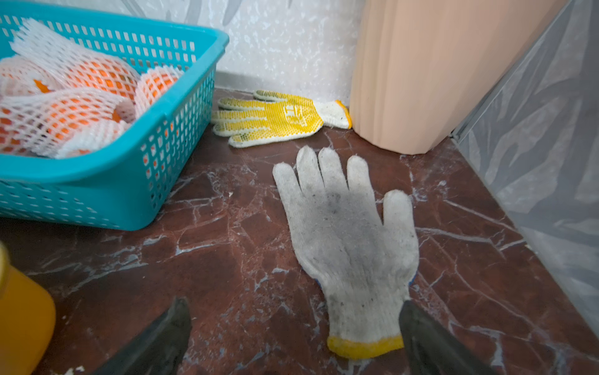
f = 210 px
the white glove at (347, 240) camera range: 0.207 m
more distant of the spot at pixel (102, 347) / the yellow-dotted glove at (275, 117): the yellow-dotted glove at (275, 117)
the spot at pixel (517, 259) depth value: 0.225 m
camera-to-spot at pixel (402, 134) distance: 0.293 m
